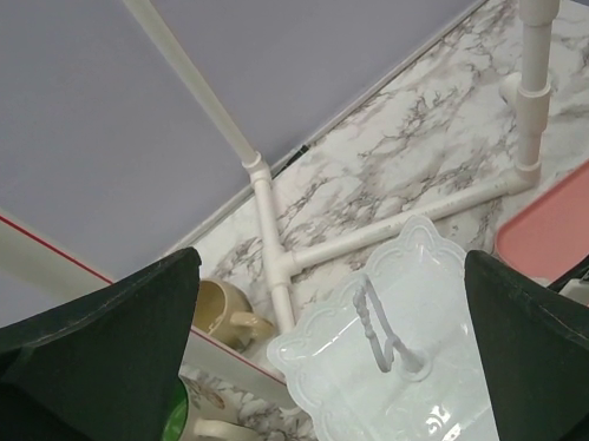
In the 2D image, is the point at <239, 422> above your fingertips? no
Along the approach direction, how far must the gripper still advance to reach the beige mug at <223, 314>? 6.6 in
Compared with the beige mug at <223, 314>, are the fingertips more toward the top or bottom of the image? top
